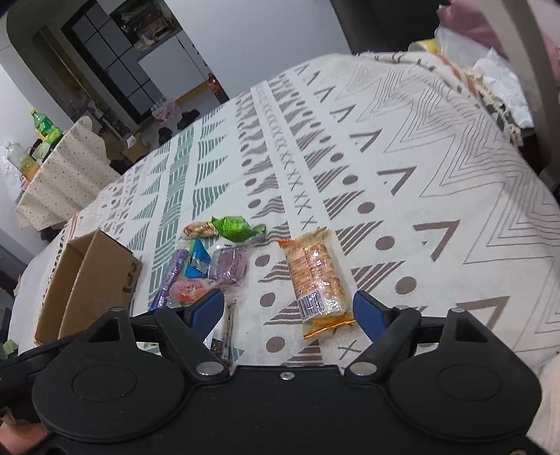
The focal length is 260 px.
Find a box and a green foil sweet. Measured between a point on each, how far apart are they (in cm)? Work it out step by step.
Box: pixel (96, 275), depth ≈ 28.2 cm
Green foil sweet: pixel (236, 229), depth ≈ 27.5 cm
Gap across the image ≈ 21.4 cm
Depth gap = 28.2 - 27.5 = 0.7 cm
Straight-line distance = √(gap across the image² + depth gap²) = √(21.4² + 0.7²) = 21.4 cm
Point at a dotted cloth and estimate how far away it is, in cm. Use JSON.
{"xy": [76, 171], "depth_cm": 78.5}
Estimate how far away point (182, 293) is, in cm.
25.0
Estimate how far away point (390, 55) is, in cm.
35.4
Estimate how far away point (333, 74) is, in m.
0.432
